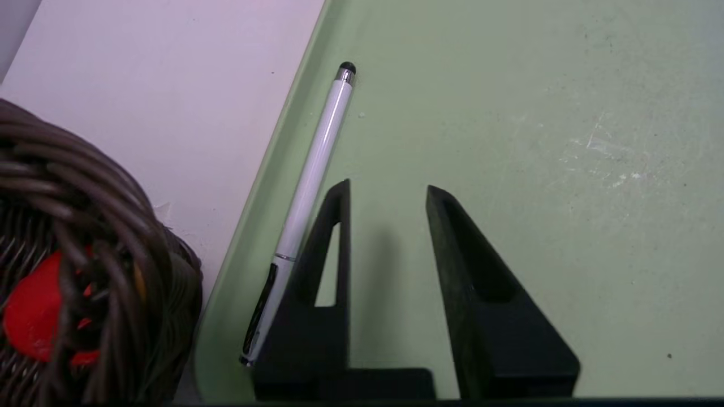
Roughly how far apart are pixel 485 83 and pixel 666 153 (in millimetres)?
79

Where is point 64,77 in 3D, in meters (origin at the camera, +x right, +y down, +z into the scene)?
(-0.166, -0.072, 0.201)

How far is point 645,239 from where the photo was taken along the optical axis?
0.145m

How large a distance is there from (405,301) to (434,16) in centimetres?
13.2

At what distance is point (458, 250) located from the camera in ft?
0.353

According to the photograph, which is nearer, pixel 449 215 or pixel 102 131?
pixel 449 215

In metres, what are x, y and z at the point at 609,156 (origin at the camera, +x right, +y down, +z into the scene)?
(0.104, -0.021, 0.152)

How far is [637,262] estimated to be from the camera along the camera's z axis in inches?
5.68

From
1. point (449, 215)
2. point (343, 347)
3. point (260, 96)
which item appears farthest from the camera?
point (260, 96)

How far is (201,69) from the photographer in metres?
0.189

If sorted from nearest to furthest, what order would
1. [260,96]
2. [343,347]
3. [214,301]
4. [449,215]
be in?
[343,347] < [449,215] < [214,301] < [260,96]

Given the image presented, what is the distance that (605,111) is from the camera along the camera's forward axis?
15.5 centimetres

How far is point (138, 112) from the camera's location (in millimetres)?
191

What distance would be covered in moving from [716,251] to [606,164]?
0.169ft

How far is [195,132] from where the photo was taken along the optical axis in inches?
7.23

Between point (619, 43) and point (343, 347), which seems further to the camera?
point (619, 43)

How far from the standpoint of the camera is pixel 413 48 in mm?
170

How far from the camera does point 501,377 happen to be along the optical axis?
74 mm

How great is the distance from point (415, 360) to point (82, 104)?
0.217 m

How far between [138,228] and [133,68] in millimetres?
168

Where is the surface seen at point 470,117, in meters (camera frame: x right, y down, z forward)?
(0.049, -0.039, 0.162)

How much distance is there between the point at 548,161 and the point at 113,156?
0.212 meters
